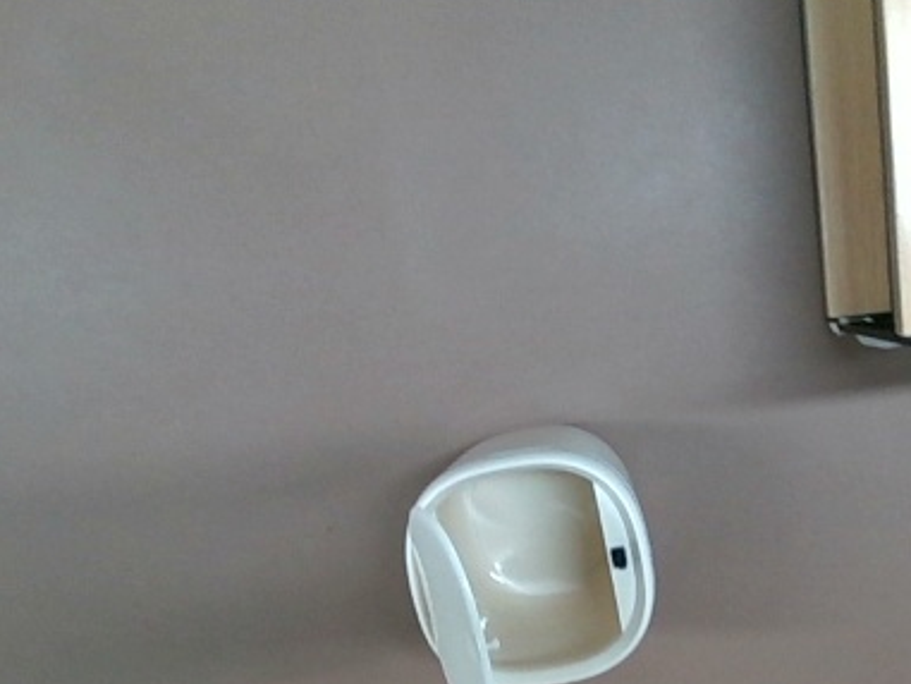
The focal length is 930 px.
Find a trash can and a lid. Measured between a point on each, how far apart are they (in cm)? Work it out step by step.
Trash can: at (536, 553), depth ≈ 54.9 cm
Lid: at (453, 642), depth ≈ 50.5 cm
Gap in the image plane ≈ 6.2 cm
Depth gap = 54.9 - 50.5 = 4.4 cm
Straight-line distance = √(gap in the image plane² + depth gap²) = √(6.2² + 4.4²) = 7.6 cm
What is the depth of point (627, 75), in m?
0.584
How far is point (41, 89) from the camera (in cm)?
59.5
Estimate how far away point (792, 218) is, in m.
0.598
